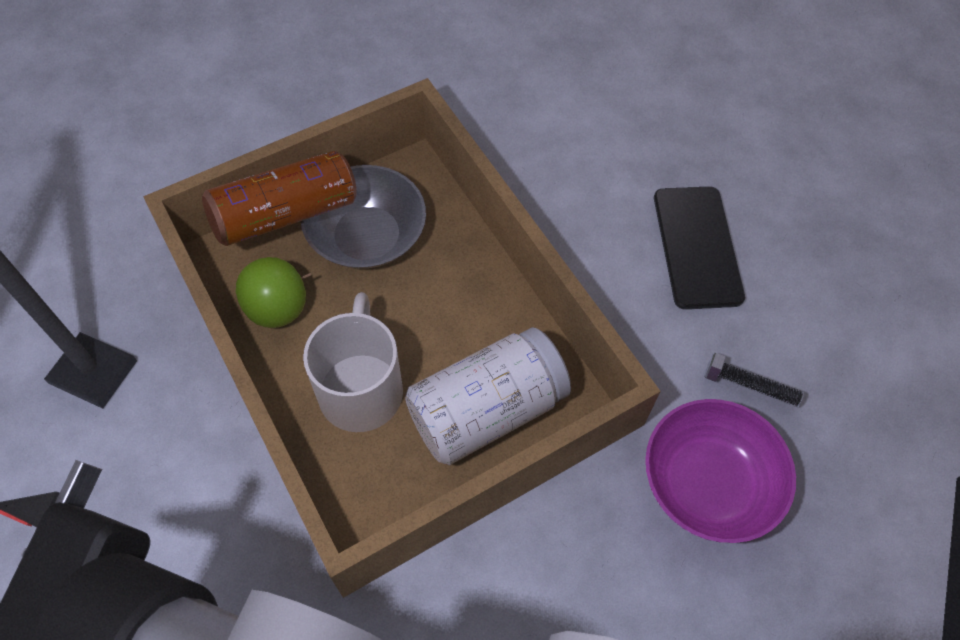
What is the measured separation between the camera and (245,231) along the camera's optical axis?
0.779 meters

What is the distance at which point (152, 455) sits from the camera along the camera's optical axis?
2.487ft

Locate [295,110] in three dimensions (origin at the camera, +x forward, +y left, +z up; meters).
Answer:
(0.951, 0.203, 0.230)

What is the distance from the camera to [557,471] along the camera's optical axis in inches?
29.29

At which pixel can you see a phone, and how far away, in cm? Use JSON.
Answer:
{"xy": [698, 248], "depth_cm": 86.1}

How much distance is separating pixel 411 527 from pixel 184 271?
308mm

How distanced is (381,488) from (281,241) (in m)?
0.278

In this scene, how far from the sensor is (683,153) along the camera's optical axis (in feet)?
3.049

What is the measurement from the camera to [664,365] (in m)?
0.807

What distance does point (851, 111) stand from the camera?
3.154 ft

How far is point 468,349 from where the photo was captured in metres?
0.809

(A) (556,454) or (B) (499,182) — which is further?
(B) (499,182)

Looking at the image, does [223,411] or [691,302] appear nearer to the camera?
[223,411]

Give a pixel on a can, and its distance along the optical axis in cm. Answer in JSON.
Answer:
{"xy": [279, 197], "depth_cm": 78.2}

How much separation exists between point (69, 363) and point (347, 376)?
0.251 metres

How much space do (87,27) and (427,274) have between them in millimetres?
527

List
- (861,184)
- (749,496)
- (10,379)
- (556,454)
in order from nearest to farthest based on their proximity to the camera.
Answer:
(556,454) < (749,496) < (10,379) < (861,184)

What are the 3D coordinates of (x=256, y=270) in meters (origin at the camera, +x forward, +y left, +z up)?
(0.772, 0.200, 0.044)

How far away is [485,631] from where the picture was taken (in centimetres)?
69.1
